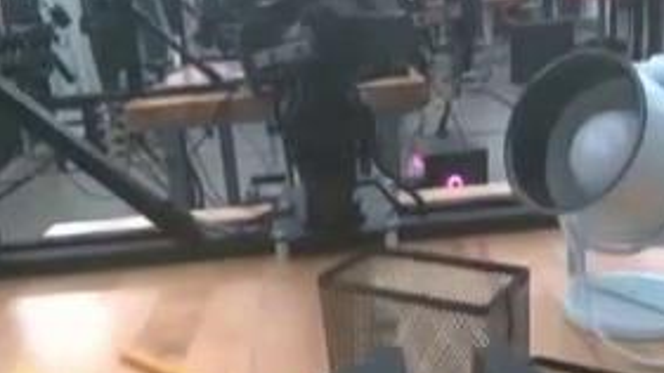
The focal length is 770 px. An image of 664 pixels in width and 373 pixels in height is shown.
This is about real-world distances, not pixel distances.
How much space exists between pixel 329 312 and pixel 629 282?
26.7 centimetres

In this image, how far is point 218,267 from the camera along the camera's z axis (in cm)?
74.4

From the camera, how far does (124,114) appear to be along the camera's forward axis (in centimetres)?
202.0

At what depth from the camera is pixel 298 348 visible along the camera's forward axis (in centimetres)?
56.1

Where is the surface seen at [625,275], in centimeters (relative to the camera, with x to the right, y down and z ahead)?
(23.0, 6.9, 58.6)

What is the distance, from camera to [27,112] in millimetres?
753

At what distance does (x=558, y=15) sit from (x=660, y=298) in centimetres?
417.9

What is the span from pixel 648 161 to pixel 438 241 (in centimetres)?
32.1

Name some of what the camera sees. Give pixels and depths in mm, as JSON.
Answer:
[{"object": "organizer", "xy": [433, 319], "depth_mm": 387}]

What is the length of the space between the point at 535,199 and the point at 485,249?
0.222m

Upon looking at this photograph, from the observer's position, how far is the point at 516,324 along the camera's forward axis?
39.4cm

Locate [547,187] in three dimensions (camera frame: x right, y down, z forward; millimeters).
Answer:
(152, 1, 535)

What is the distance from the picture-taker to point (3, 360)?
0.592m

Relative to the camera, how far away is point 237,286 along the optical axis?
69.0 cm

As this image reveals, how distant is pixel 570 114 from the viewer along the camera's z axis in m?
0.541
